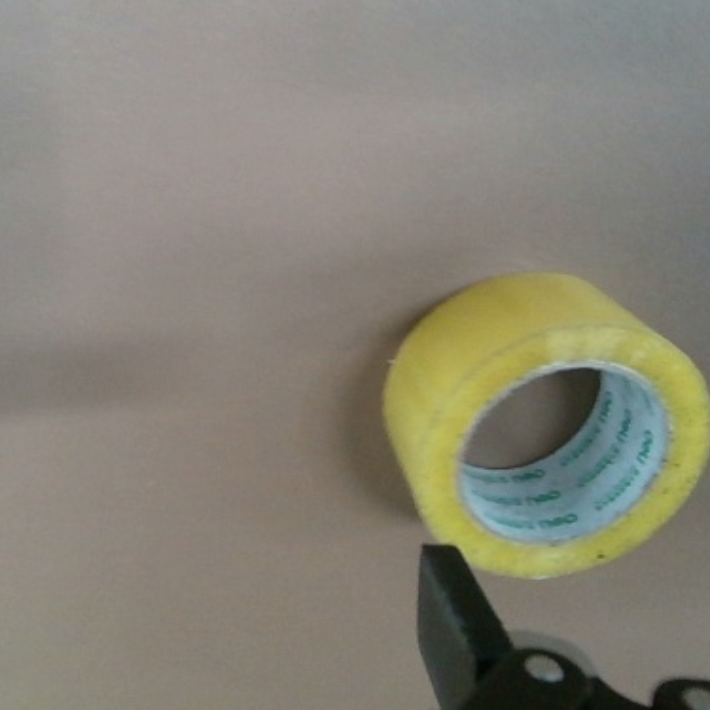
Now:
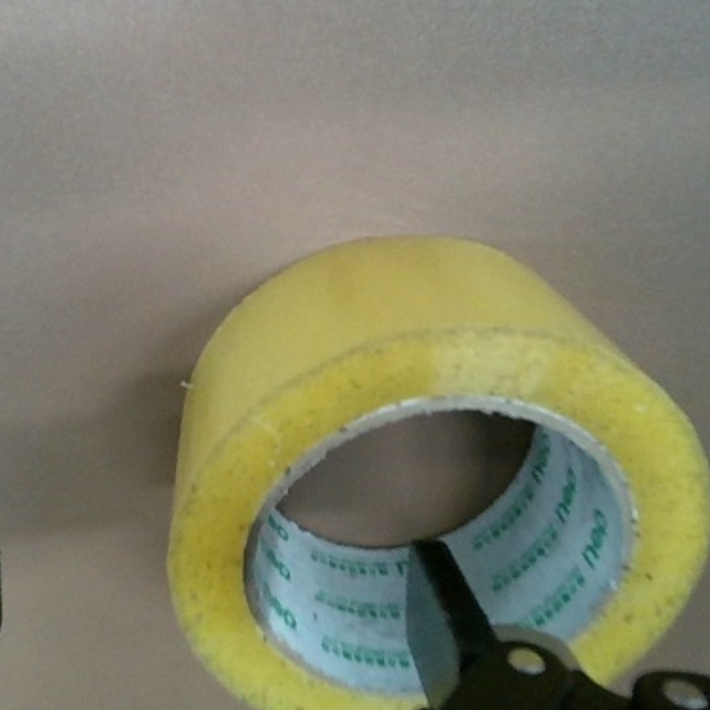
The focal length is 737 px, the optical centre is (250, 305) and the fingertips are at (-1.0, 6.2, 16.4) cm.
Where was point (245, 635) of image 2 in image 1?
[463, 522]
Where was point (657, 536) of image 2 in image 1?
[683, 441]
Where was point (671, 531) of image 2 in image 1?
[690, 437]
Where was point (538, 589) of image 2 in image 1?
[609, 482]
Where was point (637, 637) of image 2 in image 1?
[669, 503]
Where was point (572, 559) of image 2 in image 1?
[630, 462]
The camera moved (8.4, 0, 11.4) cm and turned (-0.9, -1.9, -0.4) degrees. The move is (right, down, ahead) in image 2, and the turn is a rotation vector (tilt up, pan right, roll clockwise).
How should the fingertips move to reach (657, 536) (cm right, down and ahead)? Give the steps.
Same point in image 1: (683, 441)
Lens distortion: small
With the camera's turn undone = (683, 441) rotated by (0.9, 1.9, 0.4) degrees = (714, 435)
Disparity in y = 435 - 536 = -101 px
Pixels from centre = 435 - 305 = 130 px
Depth = (focal length × move down - pixels from centre × move ahead) / disparity = (737 × 0 - 130 × 11.4) / (-101) = (0 - 1482) / (-101) = -1482 / (-101) = 14.7 cm
Right of the camera = (x - centre x) × depth / focal length = (657 - 250) × 14.7 / 737 = 8.1 cm
Down from the camera = (y - centre y) × depth / focal length = (536 - 305) × 14.7 / 737 = 4.6 cm
From the fingertips = (right, down, depth) - fingertips = (8.1, 4.6, 14.7) - (-1.0, 6.2, 16.4) = (9.1, -1.6, -1.7) cm
Would the fingertips close on that exact spot? no
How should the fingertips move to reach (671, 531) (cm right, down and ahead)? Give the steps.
Same point in image 1: (690, 437)
Lens distortion: small
With the camera's turn undone = (690, 437) rotated by (0.9, 1.9, 0.4) degrees = (722, 431)
Disparity in y = 431 - 531 = -100 px
Pixels from centre = 431 - 305 = 126 px
Depth = (focal length × move down - pixels from centre × move ahead) / disparity = (737 × 0 - 126 × 11.4) / (-100) = (0 - 1436.4) / (-100) = -1436.4 / (-100) = 14.4 cm
Right of the camera = (x - centre x) × depth / focal length = (671 - 250) × 14.4 / 737 = 8.2 cm
Down from the camera = (y - centre y) × depth / focal length = (531 - 305) × 14.4 / 737 = 4.4 cm
From the fingertips = (right, down, depth) - fingertips = (8.2, 4.4, 14.4) - (-1.0, 6.2, 16.4) = (9.2, -1.8, -2.0) cm
Would the fingertips close on that exact spot? no
